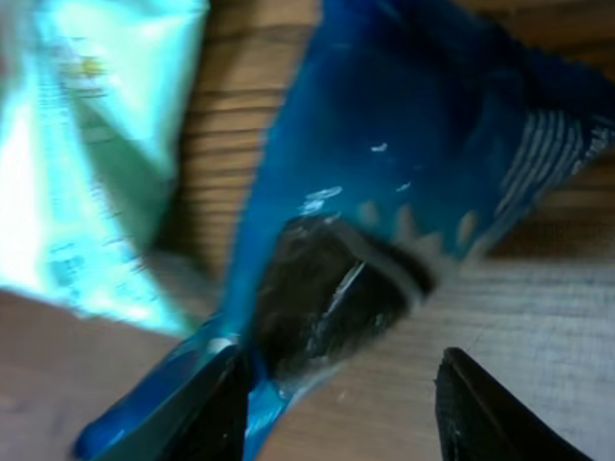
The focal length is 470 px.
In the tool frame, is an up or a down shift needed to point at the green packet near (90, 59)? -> up
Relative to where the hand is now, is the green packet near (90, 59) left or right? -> left
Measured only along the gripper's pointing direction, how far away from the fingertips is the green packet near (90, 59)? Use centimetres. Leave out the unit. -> 3.2
